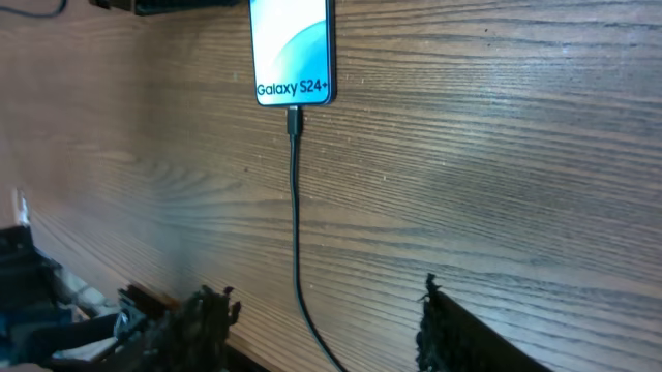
Query: Estimate the true distance between the charger seen at (295, 208) and point (141, 256). Give it in millimeters. No need to be exact. Answer in a sentence.
Result: The charger seen at (295, 208) and point (141, 256) sit about 296mm from each other.
Query: I want to know how far point (141, 256) is from the camera. Give it in millimeters. No need to be exact. Answer in a sentence.
Result: The camera is separated from point (141, 256) by 460mm.
Query: Can you tell how far the charger seen at (295, 208) is from the camera? Give it in millimeters. No need to be exact. Answer in a sentence.
Result: The charger seen at (295, 208) sits 291mm from the camera.
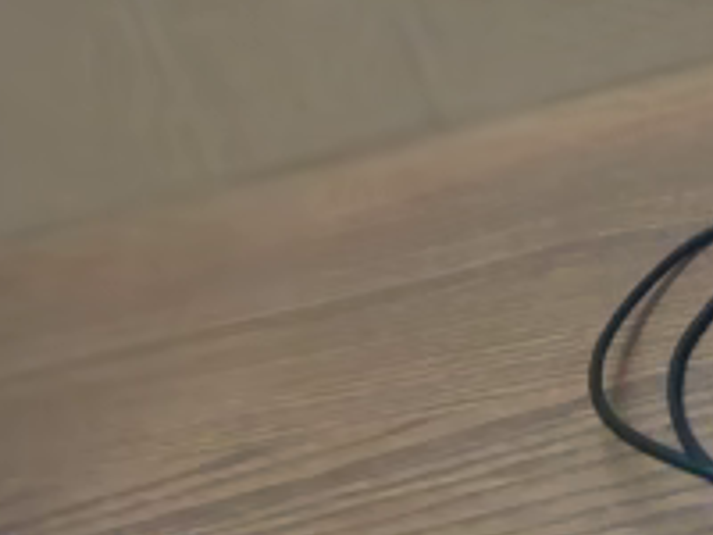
Query: Estimate the true distance between point (657, 137) and point (165, 105). Give it in millimeters. No need to be exact. Answer in a sentence.
Result: Point (657, 137) and point (165, 105) sit about 297mm from each other.
Query: I want to know how far point (272, 383) is from the camera. Give it in millimeters. No need to be exact. Answer in a sentence.
Result: The camera is separated from point (272, 383) by 502mm.
Query: Can you tell how far point (657, 137) is from the camera? Give it in millimeters. No need to be exact. Answer in a sentence.
Result: Point (657, 137) sits 552mm from the camera.
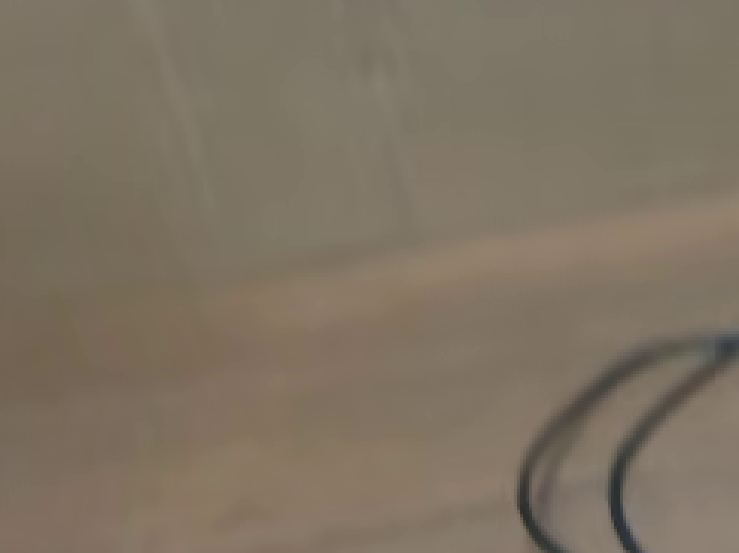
Query: Estimate the true distance between point (238, 499) and point (509, 542). Give it in millimeters. No need to be exact. Answer in a sentence.
Result: Point (238, 499) and point (509, 542) sit about 140mm from each other.
Query: I want to know how far point (688, 217) is from the camera. Give it in millimeters. No need to be exact. Answer in a sentence.
Result: The camera is separated from point (688, 217) by 597mm.
Query: Can you tell how far point (509, 542) is from the camera? Give it in millimeters. No need to be exact. Answer in a sentence.
Result: Point (509, 542) sits 399mm from the camera.
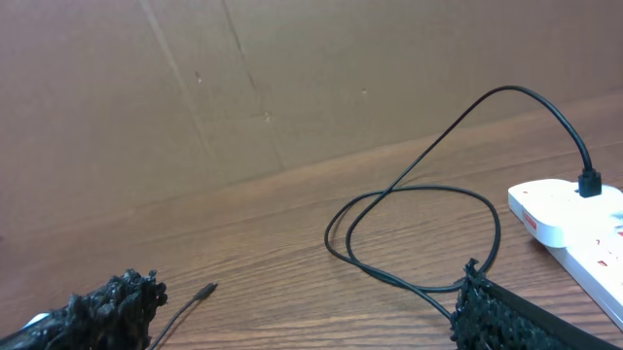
Query: Estimate the true distance between the brown wooden tabletop seen at (273, 238) and the white oblong power strip seen at (570, 219). Give it in millimeters. No need to be exact. Answer in a sentence.
Result: The brown wooden tabletop seen at (273, 238) and the white oblong power strip seen at (570, 219) sit about 338mm from each other.
Query: I want to know how far the white oblong power strip seen at (570, 219) is from the camera. Give it in millimeters. No need to be exact. Answer in a sentence.
Result: The camera is separated from the white oblong power strip seen at (570, 219) by 255mm.
Query: Can you tell how far the brown wooden tabletop seen at (273, 238) is from the camera? Give it in millimeters. No need to be exact. Answer in a sentence.
Result: The brown wooden tabletop seen at (273, 238) sits 457mm from the camera.
